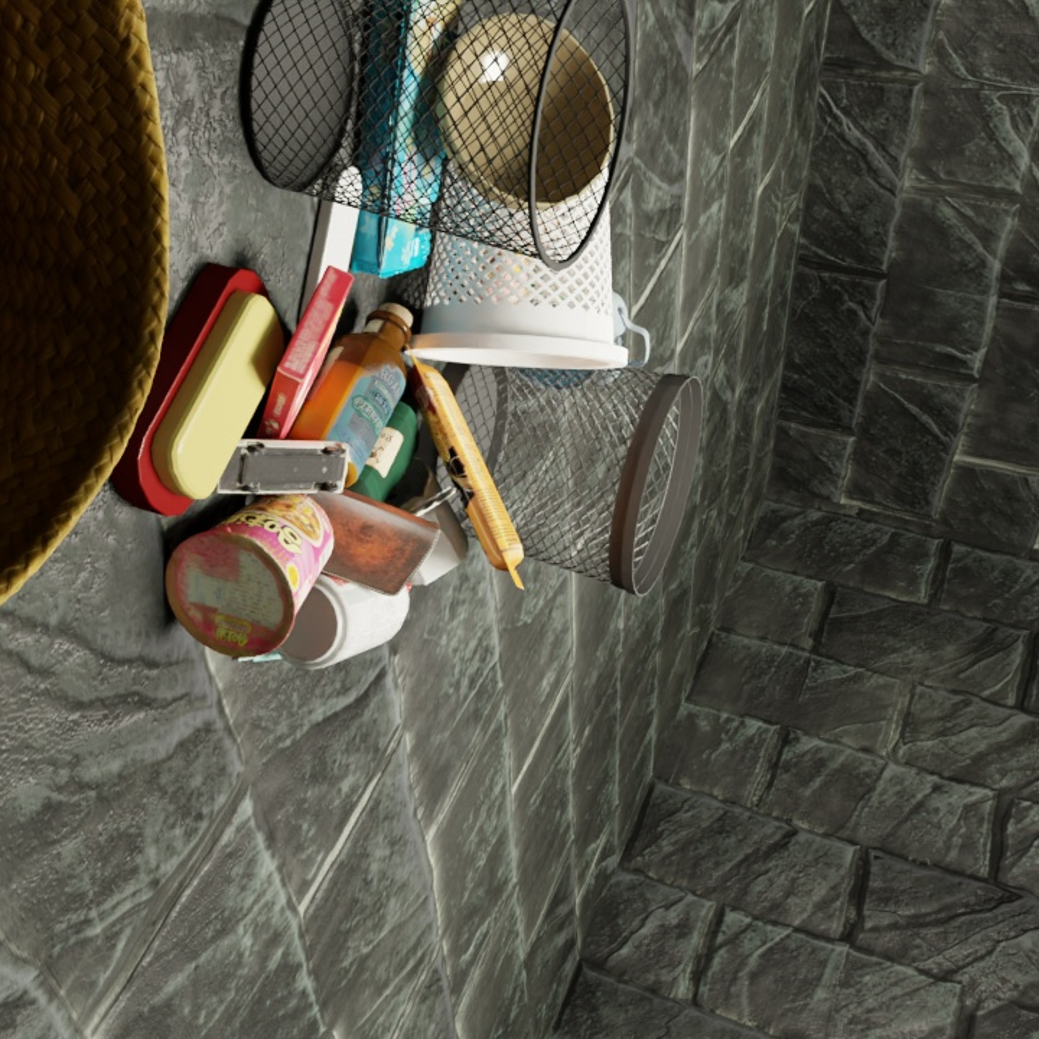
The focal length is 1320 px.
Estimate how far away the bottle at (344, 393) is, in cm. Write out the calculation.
Edge pixels: (395, 303), (348, 485)
Actual span ≈ 14.8 cm
Span in pixels = sqrt((395 - 348)^2 + (485 - 303)^2) = 188 px
Distance from the camera = focal length * actual span / span in pixels = 1320 * 14.8 / 188 = 103.9 cm
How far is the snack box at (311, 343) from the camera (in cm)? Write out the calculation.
Edge pixels: (344, 270), (266, 439)
Actual span ≈ 13.1 cm
Span in pixels = sqrt((344 - 266)^2 + (439 - 270)^2) = 186 px
Distance from the camera = focal length * actual span / span in pixels = 1320 * 13.1 / 186 = 93.0 cm
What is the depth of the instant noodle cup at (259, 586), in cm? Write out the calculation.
Edge pixels: (166, 567), (324, 567)
Actual span ≈ 11.3 cm
Span in pixels = 324 - 166 = 158 px
Distance from the camera = focal length * actual span / span in pixels = 1320 * 11.3 / 158 = 94.4 cm
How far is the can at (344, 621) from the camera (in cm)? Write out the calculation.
Edge pixels: (277, 651), (409, 590)
Actual span ≈ 12.1 cm
Span in pixels = sqrt((409 - 277)^2 + (651 - 590)^2) = 145 px
Distance from the camera = focal length * actual span / span in pixels = 1320 * 12.1 / 145 = 110.2 cm
